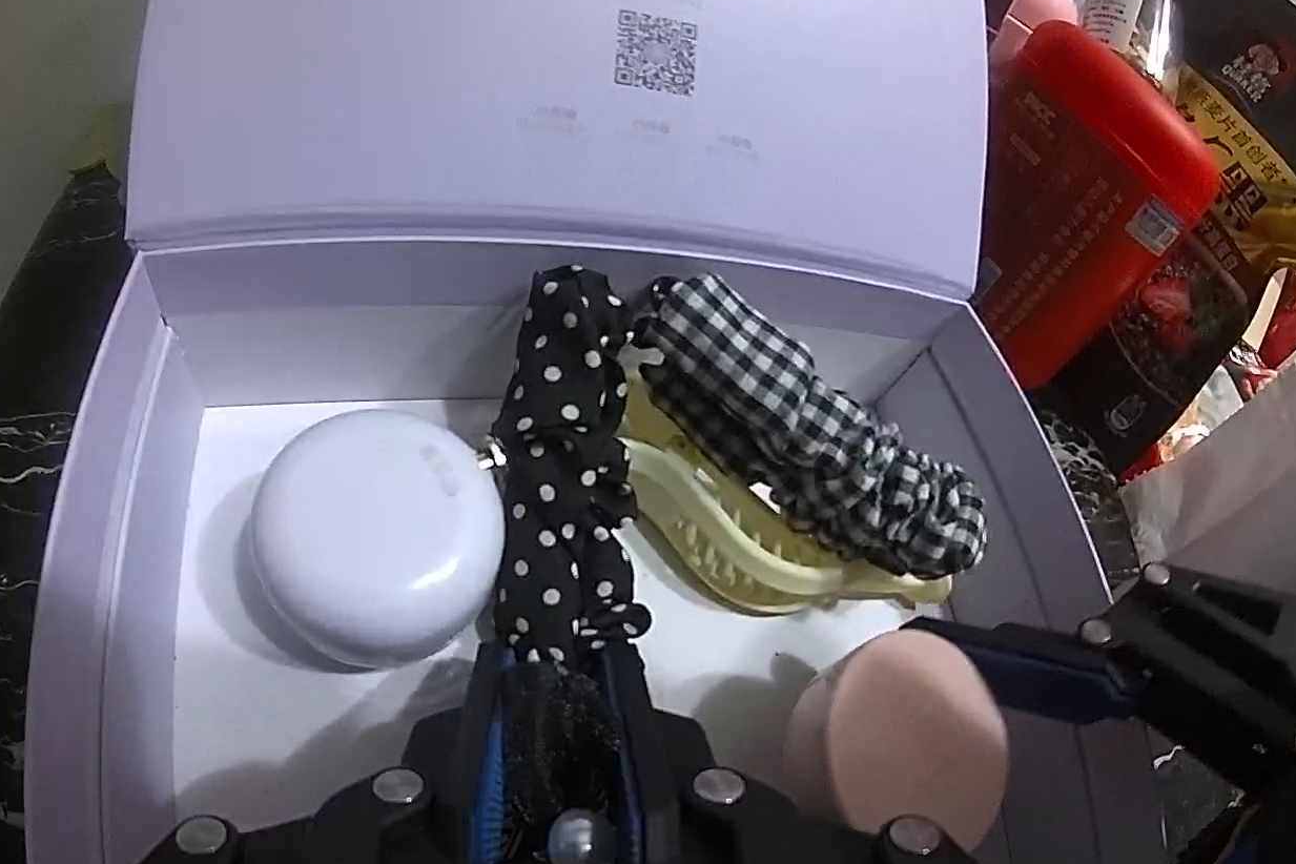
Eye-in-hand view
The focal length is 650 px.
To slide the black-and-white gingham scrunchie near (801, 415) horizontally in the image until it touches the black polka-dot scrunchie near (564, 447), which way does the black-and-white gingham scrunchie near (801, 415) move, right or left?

left

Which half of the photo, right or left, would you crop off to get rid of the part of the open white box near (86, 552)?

left

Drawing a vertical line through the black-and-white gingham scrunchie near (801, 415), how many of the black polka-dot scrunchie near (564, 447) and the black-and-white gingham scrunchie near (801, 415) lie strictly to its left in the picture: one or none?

one

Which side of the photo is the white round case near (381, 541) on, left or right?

left

